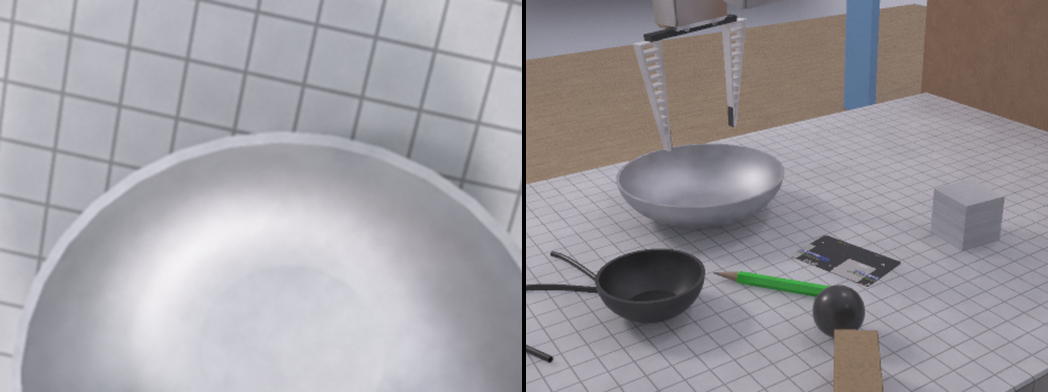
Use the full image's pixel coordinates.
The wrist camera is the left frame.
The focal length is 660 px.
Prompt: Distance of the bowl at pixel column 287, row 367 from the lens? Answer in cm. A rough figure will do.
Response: About 24cm from the camera.

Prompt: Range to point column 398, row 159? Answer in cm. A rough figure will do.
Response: Maybe 18cm.

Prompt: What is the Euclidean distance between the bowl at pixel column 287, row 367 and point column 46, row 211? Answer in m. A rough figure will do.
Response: Estimated: 0.10m.

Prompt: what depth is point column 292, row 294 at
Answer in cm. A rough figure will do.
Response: About 23cm from the camera.

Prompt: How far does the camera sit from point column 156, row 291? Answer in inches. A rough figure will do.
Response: About 9in.

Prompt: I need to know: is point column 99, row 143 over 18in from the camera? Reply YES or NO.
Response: NO

